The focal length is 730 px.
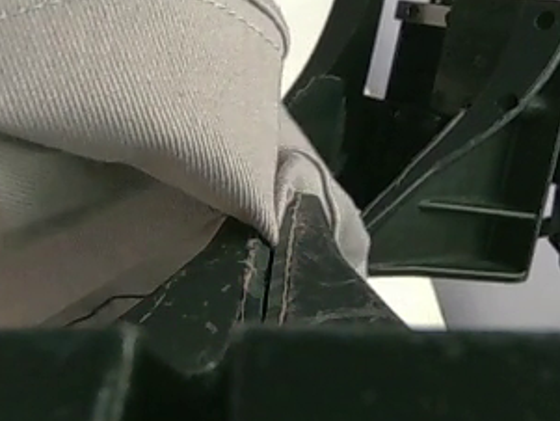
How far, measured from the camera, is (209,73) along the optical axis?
4.99 inches

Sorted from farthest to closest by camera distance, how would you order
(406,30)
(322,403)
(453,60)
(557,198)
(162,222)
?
(557,198) → (406,30) → (453,60) → (162,222) → (322,403)

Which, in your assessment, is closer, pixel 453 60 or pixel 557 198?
pixel 453 60

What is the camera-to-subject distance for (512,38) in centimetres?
25.3

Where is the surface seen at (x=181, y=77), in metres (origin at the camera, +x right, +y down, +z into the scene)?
(-0.017, -0.023, 0.124)

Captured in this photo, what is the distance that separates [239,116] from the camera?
127mm

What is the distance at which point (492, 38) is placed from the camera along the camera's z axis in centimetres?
27.1

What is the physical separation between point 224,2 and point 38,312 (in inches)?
2.85

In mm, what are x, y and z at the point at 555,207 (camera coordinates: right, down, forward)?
(137, -1, 360)

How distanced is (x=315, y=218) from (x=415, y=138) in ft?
0.601

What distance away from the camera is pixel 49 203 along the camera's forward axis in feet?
0.455

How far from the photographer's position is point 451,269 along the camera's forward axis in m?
0.252

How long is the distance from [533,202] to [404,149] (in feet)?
0.209

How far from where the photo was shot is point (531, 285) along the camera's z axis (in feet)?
3.147

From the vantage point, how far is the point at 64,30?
0.122 metres

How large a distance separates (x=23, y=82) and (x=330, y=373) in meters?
0.101

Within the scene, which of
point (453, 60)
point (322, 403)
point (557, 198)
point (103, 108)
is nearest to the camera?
point (322, 403)

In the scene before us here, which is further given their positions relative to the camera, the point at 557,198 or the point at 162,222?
the point at 557,198

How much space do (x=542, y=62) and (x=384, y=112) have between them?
8.2 centimetres

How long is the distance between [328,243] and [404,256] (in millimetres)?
131

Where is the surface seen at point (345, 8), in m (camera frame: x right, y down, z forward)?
(0.028, -0.086, 0.305)

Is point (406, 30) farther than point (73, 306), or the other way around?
point (406, 30)

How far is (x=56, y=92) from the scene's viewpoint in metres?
0.120
